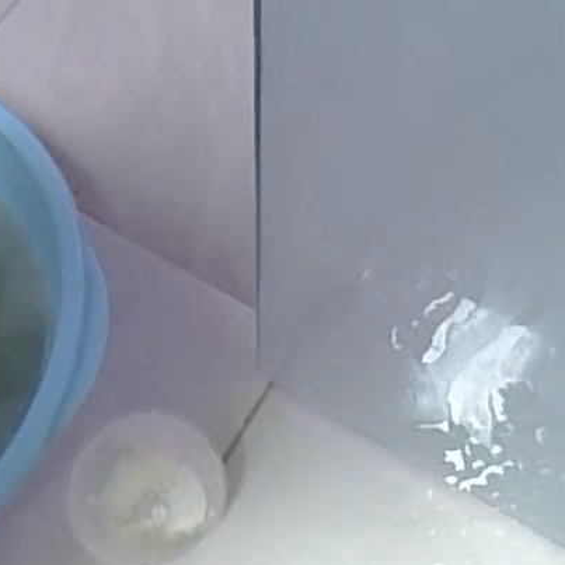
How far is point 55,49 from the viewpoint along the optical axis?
24.27 inches

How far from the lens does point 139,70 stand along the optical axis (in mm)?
612

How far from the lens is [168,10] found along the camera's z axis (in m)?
0.62

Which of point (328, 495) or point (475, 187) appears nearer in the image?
point (328, 495)

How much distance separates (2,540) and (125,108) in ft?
0.97

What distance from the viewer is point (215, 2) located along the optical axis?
0.62 metres

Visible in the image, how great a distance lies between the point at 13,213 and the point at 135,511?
174mm

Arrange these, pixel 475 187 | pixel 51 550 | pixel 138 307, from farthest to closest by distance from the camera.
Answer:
pixel 475 187, pixel 138 307, pixel 51 550

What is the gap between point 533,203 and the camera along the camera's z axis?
0.57m

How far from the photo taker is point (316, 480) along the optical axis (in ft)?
1.58

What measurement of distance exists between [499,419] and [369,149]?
0.684ft

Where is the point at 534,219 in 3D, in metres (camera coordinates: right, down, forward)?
(0.156, -0.039, 0.567)

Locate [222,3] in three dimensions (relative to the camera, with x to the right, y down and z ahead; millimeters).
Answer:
(-42, -193, 616)

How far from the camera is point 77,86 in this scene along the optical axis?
607 mm

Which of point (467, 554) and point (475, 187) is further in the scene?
point (475, 187)

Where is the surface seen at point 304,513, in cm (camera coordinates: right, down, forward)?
(1.2, 12.3, 47.2)

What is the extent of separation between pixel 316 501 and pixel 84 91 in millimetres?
319

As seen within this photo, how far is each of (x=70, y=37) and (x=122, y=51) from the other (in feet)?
0.13

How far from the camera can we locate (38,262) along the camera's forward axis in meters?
0.48

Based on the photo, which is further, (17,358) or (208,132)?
(208,132)

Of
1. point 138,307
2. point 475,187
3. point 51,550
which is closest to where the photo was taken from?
point 51,550

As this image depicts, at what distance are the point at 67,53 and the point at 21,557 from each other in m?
0.34

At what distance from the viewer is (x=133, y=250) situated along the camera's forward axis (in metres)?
0.53
